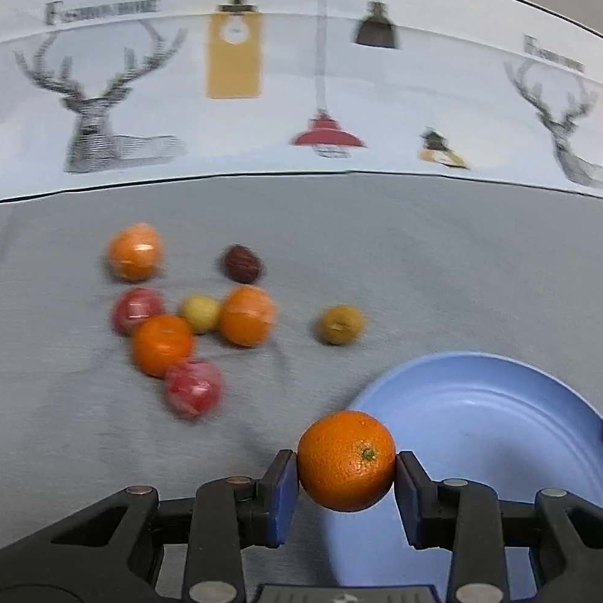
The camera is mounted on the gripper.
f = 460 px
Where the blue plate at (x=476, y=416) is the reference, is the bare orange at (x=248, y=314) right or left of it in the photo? left
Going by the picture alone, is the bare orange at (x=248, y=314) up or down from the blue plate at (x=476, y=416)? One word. up
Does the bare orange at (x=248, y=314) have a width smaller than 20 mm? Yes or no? no
